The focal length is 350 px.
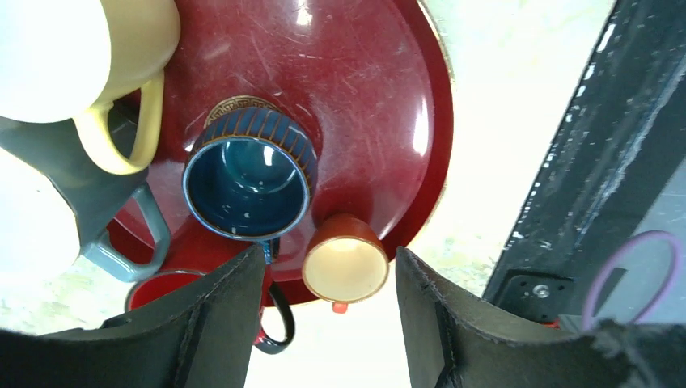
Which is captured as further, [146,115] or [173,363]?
[146,115]

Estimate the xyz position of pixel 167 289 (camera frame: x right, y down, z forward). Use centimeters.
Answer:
(-11.4, 5.8, 21.7)

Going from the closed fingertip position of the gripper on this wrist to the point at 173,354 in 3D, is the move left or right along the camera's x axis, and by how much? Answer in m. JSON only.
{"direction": "left", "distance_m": 0.027}

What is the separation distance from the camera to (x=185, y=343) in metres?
0.075

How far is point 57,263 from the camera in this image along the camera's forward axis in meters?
0.175

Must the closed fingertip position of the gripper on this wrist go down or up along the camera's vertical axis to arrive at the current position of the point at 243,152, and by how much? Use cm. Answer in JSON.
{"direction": "up", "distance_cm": 5.5}

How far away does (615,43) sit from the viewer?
242 mm

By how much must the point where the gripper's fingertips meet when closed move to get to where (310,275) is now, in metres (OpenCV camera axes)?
(-0.020, 0.034, 0.110)

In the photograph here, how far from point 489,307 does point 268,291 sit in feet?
0.760

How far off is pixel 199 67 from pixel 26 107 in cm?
11.0

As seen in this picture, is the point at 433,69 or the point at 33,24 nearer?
the point at 33,24

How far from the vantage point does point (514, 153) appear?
0.924ft

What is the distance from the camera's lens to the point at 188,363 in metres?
0.076

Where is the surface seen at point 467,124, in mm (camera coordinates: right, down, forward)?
(93, -56, 268)

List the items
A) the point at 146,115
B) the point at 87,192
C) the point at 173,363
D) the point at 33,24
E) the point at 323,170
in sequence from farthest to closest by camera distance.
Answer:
the point at 323,170 → the point at 146,115 → the point at 87,192 → the point at 33,24 → the point at 173,363

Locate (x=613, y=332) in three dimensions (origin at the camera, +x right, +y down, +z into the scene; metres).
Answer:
(0.026, 0.013, 0.034)

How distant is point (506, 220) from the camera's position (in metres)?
0.313

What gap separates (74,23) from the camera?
135 mm

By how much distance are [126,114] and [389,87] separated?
0.562ft

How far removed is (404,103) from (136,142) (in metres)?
0.177

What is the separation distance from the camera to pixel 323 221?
302mm

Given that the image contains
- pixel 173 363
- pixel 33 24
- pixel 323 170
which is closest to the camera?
pixel 173 363

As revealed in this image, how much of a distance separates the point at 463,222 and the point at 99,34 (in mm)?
282

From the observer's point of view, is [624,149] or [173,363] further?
[624,149]

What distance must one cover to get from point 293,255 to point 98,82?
209 millimetres

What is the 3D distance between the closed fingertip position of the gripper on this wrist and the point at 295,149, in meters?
0.078

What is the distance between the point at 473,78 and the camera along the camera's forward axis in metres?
0.252
